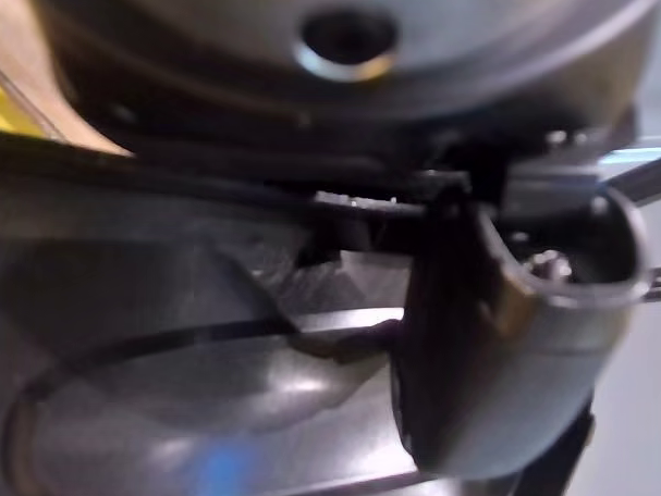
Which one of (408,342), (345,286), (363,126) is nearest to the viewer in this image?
(363,126)

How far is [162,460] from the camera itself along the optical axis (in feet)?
0.314

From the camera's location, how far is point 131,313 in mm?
84

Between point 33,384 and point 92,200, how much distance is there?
1.97 inches

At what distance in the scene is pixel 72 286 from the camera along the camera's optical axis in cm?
7.7

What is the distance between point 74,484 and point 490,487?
0.151 metres

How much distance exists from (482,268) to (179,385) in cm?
8.7

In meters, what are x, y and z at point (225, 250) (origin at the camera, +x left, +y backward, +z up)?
(0.027, -0.085, -0.001)

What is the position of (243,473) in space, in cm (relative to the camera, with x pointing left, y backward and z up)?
(2.8, -10.2, -7.2)

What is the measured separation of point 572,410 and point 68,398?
0.118m

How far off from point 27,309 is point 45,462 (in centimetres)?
4.4

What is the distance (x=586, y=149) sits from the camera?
0.164 feet

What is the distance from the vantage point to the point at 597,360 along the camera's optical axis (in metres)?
0.050

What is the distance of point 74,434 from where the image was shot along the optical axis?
0.087 metres

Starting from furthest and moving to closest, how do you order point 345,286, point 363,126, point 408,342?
1. point 345,286
2. point 408,342
3. point 363,126

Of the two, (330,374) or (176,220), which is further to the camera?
(330,374)

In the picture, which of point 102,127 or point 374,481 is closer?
point 102,127

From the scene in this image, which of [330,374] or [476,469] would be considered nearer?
[476,469]

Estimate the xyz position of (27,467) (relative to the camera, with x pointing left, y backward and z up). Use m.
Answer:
(0.079, -0.083, -0.057)

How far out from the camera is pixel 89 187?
0.231ft

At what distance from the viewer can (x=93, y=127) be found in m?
0.065

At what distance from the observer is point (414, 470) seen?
0.110m

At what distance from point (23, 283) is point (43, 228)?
14 millimetres
